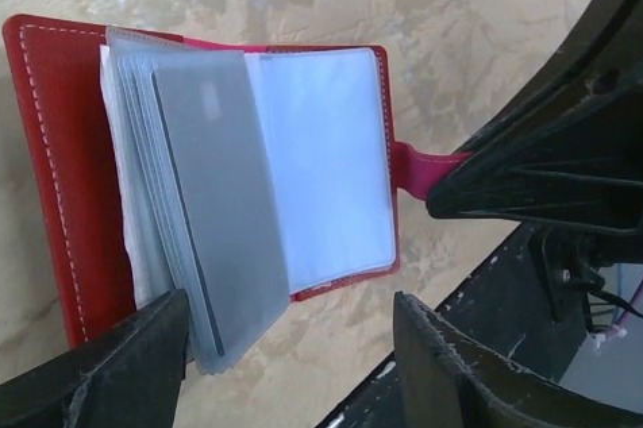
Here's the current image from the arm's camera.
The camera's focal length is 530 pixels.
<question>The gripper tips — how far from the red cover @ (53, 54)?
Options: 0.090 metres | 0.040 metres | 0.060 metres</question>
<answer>0.090 metres</answer>
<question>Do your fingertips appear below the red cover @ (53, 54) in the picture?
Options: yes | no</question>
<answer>yes</answer>
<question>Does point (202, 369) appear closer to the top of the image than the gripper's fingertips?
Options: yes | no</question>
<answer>no</answer>
